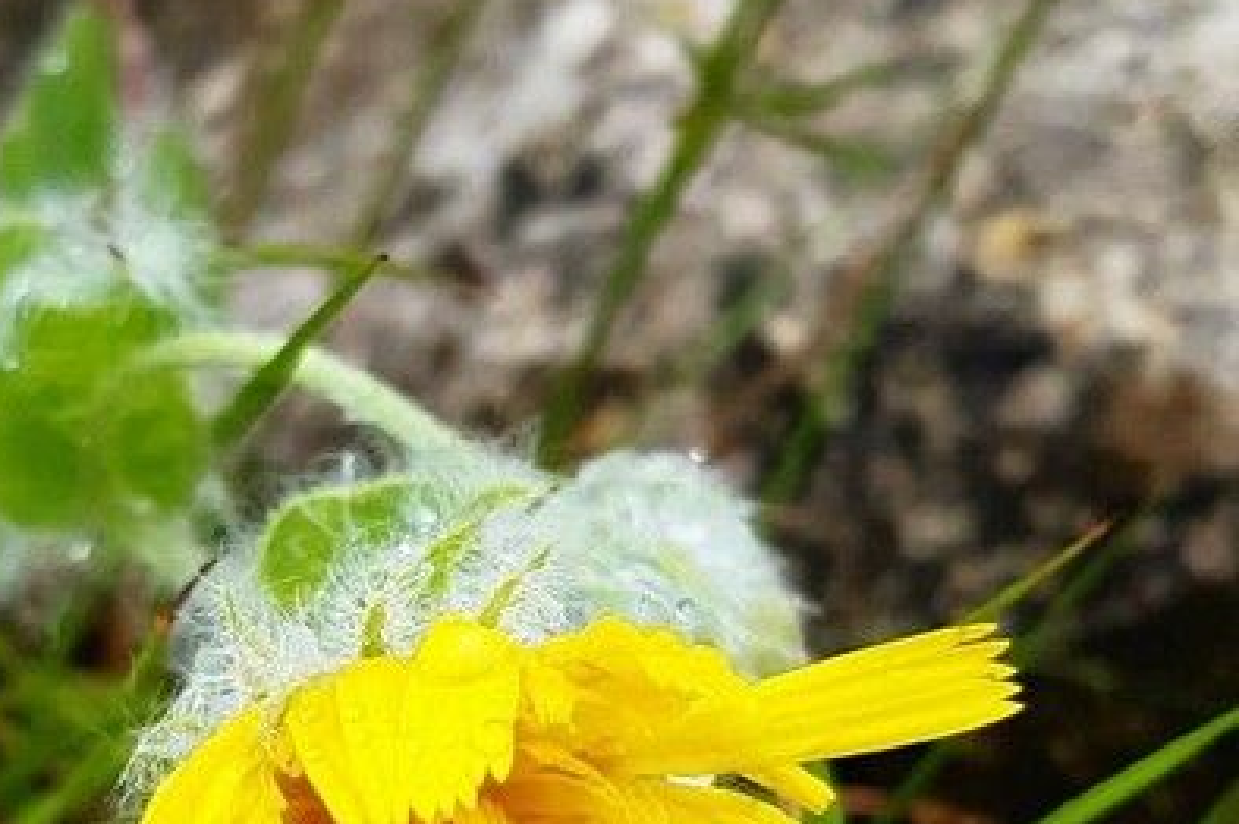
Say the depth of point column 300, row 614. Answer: I'd estimate 14.7 centimeters.
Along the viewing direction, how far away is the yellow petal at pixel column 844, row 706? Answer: 14.1 centimeters.
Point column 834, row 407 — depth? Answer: Roughly 19.8 centimeters.
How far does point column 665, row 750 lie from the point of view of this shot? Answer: The depth is 14.1 centimeters.
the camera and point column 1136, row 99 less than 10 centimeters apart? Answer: no
